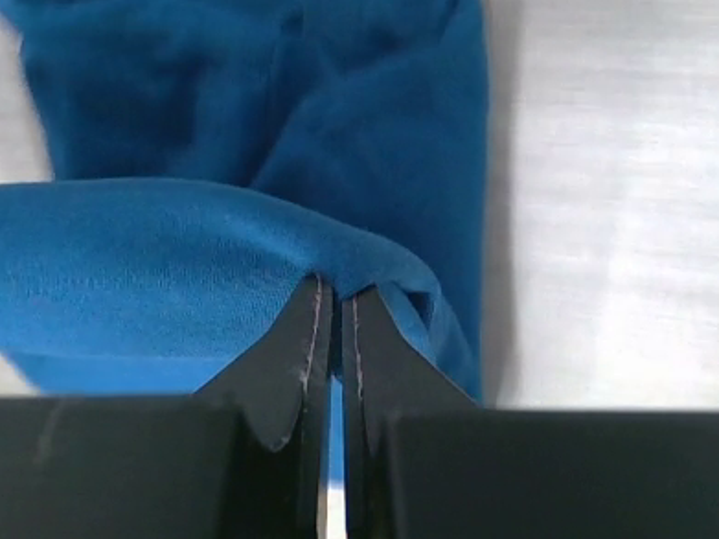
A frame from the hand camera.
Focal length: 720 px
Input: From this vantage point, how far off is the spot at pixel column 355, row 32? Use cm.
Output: 23.2
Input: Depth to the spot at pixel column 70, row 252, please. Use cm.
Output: 16.7
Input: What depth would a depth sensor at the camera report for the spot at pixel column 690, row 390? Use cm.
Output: 26.8
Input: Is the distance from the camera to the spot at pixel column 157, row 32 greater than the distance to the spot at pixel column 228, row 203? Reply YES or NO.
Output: YES
